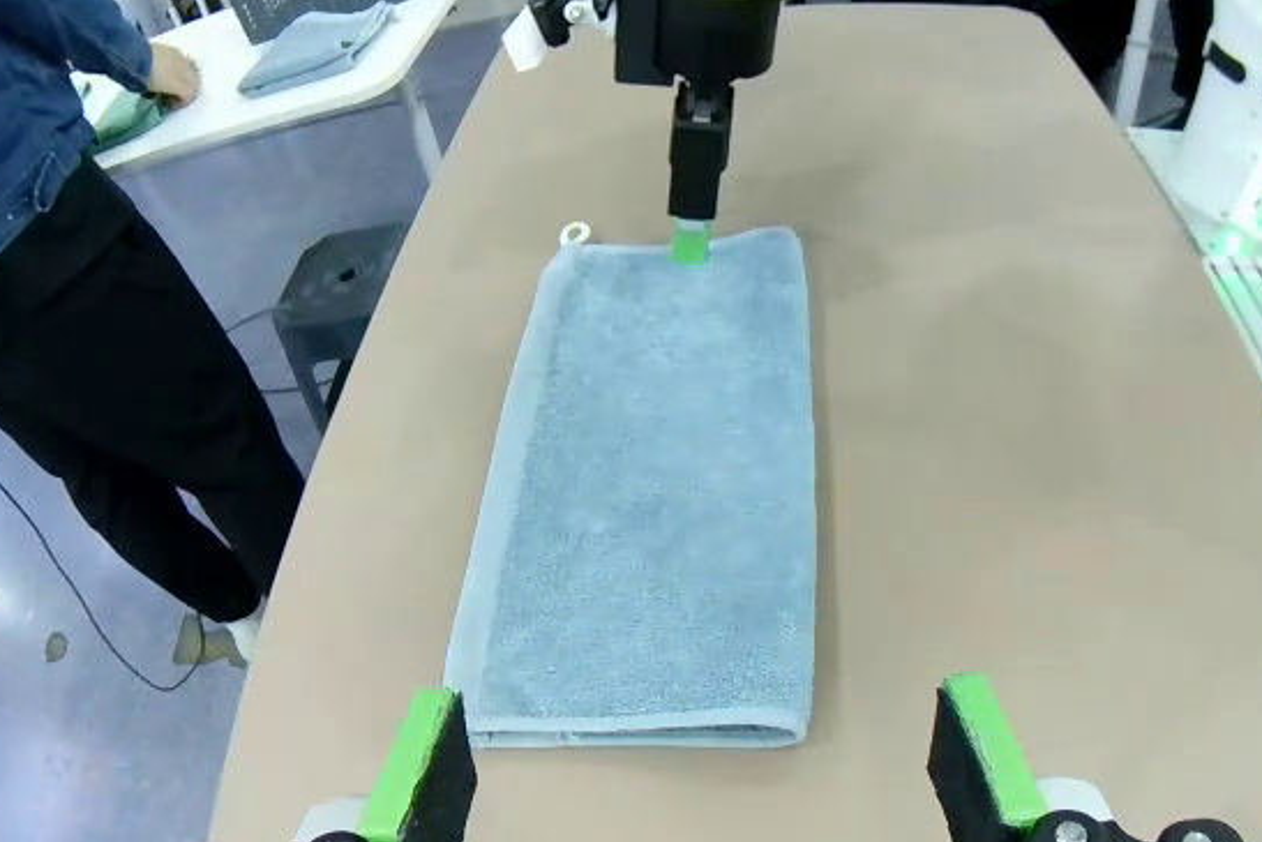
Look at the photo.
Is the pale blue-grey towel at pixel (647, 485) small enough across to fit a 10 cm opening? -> No
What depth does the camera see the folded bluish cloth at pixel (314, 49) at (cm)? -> 85
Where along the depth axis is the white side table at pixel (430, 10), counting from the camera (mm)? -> 983
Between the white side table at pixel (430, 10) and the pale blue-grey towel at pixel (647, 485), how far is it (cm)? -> 90
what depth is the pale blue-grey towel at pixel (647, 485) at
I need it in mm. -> 445
